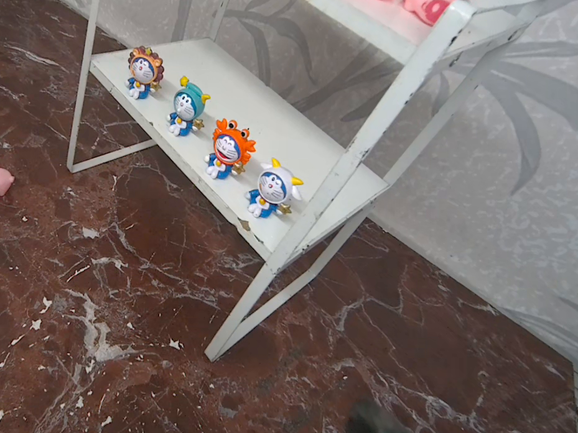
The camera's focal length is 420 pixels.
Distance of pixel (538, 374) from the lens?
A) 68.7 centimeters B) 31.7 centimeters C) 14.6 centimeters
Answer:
A)
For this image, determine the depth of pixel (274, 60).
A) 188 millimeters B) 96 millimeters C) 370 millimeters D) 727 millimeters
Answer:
D)
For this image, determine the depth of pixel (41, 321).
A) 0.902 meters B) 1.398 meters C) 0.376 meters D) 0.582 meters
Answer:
C)
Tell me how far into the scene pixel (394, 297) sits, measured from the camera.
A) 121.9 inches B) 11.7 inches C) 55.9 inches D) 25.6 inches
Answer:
D)
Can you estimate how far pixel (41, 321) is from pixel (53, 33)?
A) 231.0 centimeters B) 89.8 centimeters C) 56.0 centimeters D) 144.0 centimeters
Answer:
C)
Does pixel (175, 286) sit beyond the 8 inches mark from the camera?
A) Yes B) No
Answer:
A)
